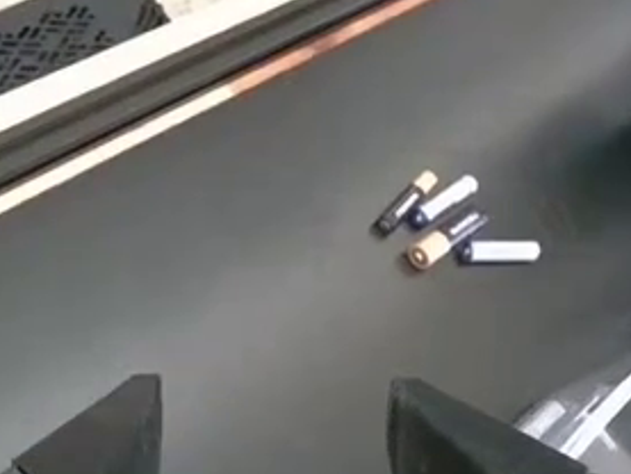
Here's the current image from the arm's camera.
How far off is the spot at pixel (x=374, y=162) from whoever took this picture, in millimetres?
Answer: About 412 mm.
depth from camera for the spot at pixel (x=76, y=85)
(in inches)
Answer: About 13.8 in.
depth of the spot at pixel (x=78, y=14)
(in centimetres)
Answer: About 70.1 cm.
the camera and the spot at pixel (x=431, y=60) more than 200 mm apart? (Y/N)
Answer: Y.
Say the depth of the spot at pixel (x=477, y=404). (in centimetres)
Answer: About 37.3 cm.
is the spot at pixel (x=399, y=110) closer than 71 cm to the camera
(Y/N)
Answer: Y.
